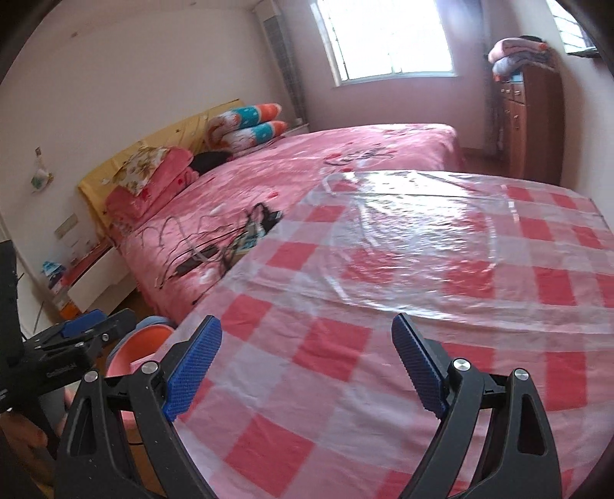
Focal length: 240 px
Is the spot at (149, 374) more in the foreground than the spot at (240, 293)?
1: Yes
2: No
1
What's the z-distance of the spot at (426, 239) from the camera?
1: 5.2 inches
2: 10.7 inches
2
Which is farther out, the spot at (287, 231) or the spot at (172, 145)?
1: the spot at (287, 231)
2: the spot at (172, 145)
2
distance from camera to the spot at (223, 98)?
1: 58.1 inches
2: 81.5 inches
2
how far is the spot at (149, 374) from the spot at (141, 419) in real life
1: 2.3 inches
2: 0.9 inches
3: 3.7 inches
4: 1.4 inches
2
Estimate depth: the spot at (141, 419).
1: 1.6 inches
2: 3.0 inches
1
